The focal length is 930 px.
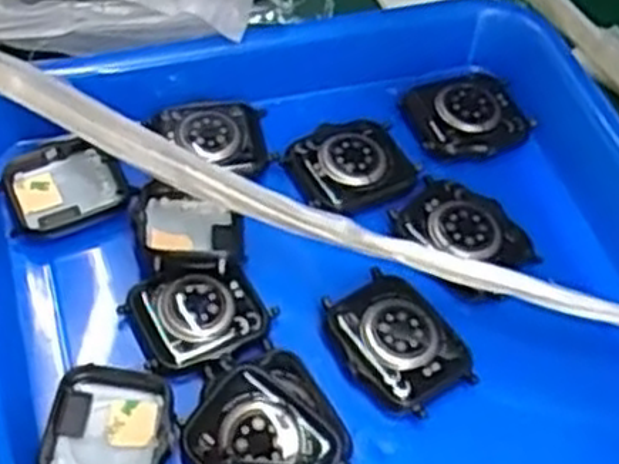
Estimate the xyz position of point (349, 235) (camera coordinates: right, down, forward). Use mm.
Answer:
(11, 1, 311)

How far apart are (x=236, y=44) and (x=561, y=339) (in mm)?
160

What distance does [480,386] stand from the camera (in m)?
0.334

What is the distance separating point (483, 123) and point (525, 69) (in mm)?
33

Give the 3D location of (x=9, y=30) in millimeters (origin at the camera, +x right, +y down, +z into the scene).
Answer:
(-119, -80, 352)

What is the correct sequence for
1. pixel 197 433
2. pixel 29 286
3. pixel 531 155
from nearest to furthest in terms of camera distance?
pixel 197 433 → pixel 29 286 → pixel 531 155

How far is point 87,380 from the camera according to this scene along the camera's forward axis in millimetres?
306

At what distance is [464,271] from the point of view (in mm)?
309

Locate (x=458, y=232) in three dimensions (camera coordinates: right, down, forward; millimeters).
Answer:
(51, -1, 351)

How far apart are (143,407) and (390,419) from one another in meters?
0.081

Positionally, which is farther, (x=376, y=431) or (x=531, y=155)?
(x=531, y=155)

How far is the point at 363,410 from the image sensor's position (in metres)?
0.319

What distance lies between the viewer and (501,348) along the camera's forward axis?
34.4cm

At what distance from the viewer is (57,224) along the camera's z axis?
1.096 feet

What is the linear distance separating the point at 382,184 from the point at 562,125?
8.2cm

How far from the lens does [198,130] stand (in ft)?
1.186

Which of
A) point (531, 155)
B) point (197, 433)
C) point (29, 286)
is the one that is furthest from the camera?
point (531, 155)

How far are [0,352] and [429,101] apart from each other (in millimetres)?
194

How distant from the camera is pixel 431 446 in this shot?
0.319 meters

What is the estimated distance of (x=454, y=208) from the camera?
35.5cm

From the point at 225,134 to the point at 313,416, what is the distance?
116mm
